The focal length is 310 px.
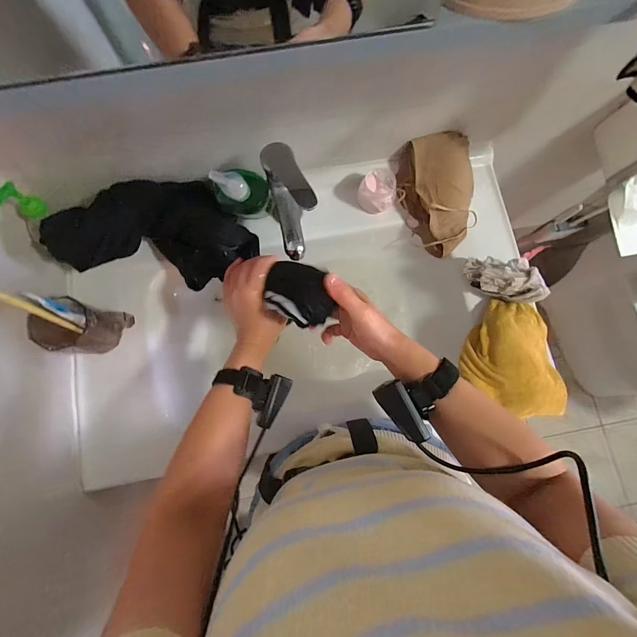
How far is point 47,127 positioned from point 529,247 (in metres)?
1.26

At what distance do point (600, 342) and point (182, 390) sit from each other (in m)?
1.41

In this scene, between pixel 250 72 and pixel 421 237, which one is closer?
pixel 250 72

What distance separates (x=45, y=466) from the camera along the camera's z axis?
43.8cm

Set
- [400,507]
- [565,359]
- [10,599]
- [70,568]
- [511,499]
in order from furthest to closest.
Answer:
1. [565,359]
2. [70,568]
3. [10,599]
4. [511,499]
5. [400,507]

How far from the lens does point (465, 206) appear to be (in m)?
0.56

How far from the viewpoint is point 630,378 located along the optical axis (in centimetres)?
106.8

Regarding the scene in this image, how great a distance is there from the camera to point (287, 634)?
163 mm

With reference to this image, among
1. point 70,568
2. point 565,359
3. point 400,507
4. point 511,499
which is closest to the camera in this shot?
point 400,507

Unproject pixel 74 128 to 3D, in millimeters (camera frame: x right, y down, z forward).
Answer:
(-336, -262, 429)

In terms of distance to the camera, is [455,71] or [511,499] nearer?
[511,499]

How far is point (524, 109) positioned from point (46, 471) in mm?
907

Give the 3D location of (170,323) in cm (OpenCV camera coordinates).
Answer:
(-27.0, 0.9, 56.8)

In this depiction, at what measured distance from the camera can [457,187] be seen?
53.2 centimetres

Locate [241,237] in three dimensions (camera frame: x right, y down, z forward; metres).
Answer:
(-0.132, -0.139, 0.534)

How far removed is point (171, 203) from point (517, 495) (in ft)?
1.94

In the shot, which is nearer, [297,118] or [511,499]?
[511,499]

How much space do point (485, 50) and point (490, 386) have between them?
1.625 feet

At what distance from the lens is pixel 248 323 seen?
1.299ft

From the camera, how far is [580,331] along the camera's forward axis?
1.21 m

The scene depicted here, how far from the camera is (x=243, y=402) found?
0.38 m

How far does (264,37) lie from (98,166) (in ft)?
1.17

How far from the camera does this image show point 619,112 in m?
0.55
